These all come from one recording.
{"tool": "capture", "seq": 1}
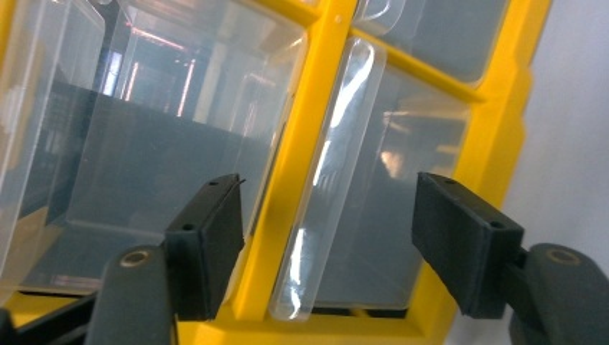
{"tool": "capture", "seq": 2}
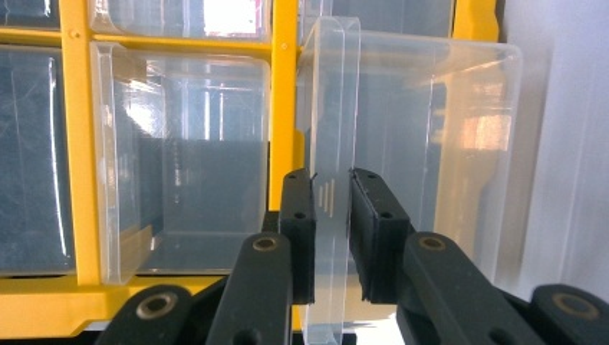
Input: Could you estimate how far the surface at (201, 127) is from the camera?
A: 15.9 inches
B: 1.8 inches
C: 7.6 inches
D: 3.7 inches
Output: C
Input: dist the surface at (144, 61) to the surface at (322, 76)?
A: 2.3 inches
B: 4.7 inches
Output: B
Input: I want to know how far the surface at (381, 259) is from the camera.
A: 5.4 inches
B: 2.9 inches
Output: B
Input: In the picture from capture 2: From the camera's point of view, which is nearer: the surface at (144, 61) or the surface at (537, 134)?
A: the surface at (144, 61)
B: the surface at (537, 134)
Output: B
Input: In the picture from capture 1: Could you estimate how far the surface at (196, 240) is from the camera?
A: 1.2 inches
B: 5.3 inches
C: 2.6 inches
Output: C
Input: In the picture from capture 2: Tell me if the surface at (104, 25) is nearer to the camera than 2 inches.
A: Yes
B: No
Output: B
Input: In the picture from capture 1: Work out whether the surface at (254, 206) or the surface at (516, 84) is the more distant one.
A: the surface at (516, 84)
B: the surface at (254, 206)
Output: A
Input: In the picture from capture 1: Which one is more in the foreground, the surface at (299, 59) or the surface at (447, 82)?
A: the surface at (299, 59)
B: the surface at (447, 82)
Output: A
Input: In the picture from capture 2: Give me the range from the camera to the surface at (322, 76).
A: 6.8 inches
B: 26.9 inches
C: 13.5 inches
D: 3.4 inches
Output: D
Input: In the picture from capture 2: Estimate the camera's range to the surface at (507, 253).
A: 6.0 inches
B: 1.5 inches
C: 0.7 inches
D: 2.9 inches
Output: A
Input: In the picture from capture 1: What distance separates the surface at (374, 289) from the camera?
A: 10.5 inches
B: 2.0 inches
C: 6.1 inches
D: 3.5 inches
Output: C
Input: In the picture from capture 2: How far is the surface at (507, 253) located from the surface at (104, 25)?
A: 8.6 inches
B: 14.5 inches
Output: A
